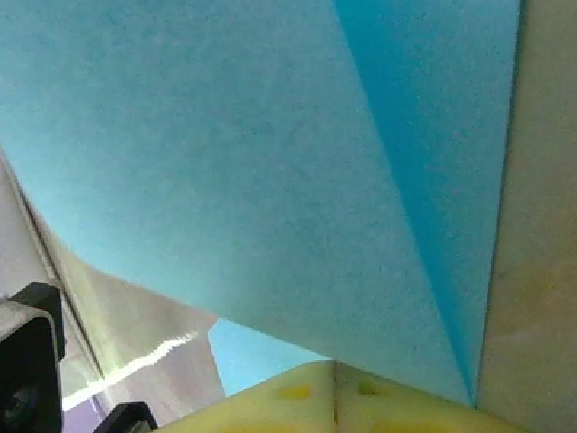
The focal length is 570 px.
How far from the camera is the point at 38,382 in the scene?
14.1cm

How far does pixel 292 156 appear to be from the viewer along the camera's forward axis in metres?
0.067

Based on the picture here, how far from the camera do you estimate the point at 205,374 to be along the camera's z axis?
0.621 feet

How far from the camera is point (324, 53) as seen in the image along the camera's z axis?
62 mm

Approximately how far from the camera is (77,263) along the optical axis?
340mm

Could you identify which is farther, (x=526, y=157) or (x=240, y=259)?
(x=240, y=259)

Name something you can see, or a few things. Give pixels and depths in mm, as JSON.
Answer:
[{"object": "paper", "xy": [191, 92], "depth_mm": 65}]

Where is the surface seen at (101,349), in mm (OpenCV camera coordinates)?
(-135, 95, 426)

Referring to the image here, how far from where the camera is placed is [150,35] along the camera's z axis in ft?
0.203

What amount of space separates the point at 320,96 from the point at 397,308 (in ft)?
0.093

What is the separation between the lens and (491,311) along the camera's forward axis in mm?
64

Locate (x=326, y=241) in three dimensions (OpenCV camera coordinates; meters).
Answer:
(0.005, 0.003, 0.070)

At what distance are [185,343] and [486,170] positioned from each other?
0.157 metres

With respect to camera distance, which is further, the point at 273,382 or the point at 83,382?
the point at 83,382

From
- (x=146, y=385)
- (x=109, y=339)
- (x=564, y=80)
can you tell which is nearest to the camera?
(x=564, y=80)

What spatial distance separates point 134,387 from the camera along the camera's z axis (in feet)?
1.161

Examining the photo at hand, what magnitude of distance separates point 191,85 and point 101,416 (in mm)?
754
